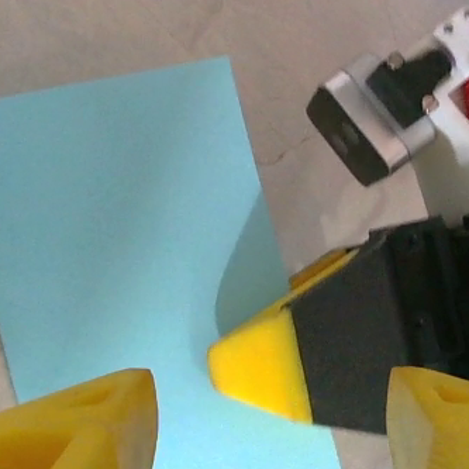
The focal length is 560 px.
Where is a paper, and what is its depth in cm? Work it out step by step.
Position in the image: (120, 214)
Edge pixels: (6, 354), (284, 281)
Size in pixels = sqrt((284 - 6)^2 + (354 - 281)^2) = 287 px
Physical size ≈ 9.8 cm
Distance from the camera = focal length * physical size / size in pixels = 560 * 9.8 / 287 = 19.1 cm
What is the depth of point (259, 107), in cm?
28.5
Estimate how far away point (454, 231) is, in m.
0.18
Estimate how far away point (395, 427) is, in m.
0.09
